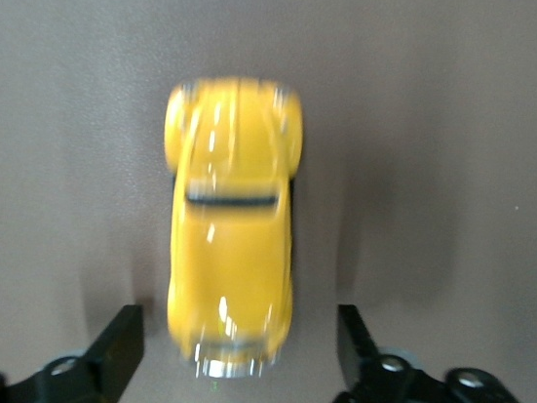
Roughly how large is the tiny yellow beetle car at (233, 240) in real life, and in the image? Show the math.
Physical span: about 10.5 cm
Edges: (233, 77), (233, 376)
Apparent span = 376 - 77 = 299 px
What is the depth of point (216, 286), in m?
0.118
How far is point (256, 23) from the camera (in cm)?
14.0
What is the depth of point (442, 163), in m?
0.153
